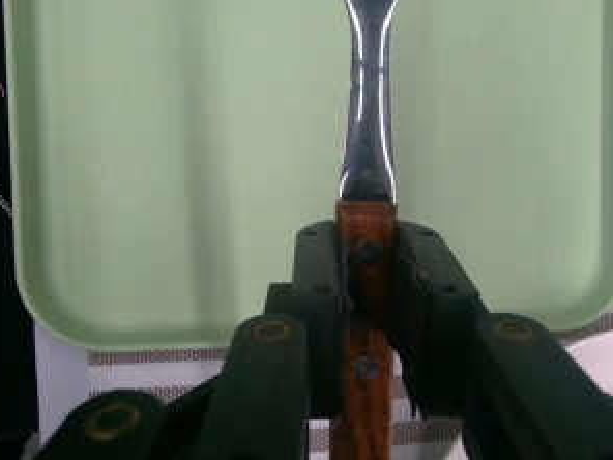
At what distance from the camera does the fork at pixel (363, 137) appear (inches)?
In camera coordinates, the fork at pixel (363, 137) has a depth of 3.7 in.
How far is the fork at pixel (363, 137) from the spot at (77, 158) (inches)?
The 3D distance between the fork at pixel (363, 137) and the spot at (77, 158) comes to 5.8 in.
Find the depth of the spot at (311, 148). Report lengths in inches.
The image puts the spot at (311, 148) at a depth of 7.9 in.
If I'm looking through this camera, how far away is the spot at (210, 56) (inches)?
In camera coordinates, the spot at (210, 56) has a depth of 7.7 in.
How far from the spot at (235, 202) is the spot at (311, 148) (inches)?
The spot at (311, 148) and the spot at (235, 202) are 1.6 in apart.
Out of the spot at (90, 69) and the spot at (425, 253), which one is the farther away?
Given the spot at (90, 69) and the spot at (425, 253), the farther one from the lens is the spot at (90, 69).
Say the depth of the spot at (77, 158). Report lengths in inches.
Measured from the camera, the spot at (77, 158) is 7.6 in away.
